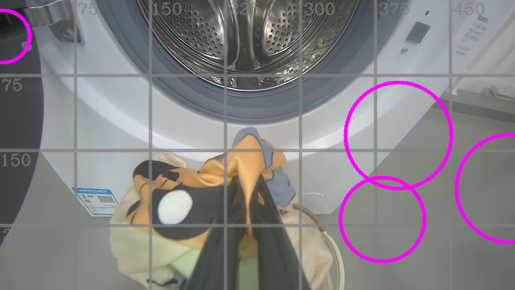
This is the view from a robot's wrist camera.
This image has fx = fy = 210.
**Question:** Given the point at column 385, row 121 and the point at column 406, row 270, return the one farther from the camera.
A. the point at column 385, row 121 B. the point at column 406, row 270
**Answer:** B

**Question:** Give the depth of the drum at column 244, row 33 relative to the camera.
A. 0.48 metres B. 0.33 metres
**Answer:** A

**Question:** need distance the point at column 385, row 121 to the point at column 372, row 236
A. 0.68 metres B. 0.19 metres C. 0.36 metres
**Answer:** C

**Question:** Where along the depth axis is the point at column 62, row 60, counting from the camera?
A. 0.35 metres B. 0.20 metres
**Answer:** B

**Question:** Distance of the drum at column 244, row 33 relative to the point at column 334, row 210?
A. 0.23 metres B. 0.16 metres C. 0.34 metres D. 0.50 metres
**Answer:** D

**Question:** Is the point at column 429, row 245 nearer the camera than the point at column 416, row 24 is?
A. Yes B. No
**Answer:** B

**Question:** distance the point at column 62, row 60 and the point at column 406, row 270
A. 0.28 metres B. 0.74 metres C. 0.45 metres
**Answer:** B

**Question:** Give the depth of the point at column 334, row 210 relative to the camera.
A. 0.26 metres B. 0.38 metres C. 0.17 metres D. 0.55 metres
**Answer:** D

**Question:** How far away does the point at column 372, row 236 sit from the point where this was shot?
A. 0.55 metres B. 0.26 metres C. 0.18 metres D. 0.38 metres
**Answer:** A

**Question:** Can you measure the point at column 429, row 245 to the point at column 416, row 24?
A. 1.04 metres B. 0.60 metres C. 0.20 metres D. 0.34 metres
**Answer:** B

